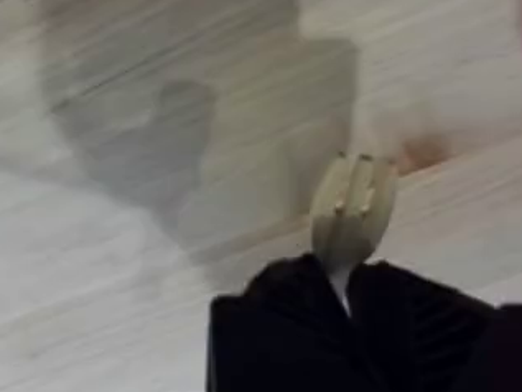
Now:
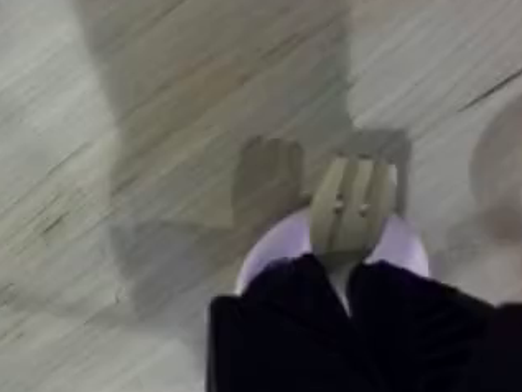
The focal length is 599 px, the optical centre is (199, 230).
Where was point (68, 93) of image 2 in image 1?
out of view
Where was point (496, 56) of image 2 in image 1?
out of view
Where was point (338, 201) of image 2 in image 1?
moved
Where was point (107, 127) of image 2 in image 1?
out of view
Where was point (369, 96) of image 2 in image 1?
out of view
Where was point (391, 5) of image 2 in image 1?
out of view
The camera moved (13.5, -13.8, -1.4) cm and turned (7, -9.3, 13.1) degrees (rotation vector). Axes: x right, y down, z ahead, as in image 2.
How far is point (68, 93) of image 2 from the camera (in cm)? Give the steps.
In image 1: out of view, so can't triangulate
Depth: about 20.5 cm
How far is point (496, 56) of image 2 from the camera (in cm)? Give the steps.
In image 1: out of view, so can't triangulate
Depth: about 21.9 cm
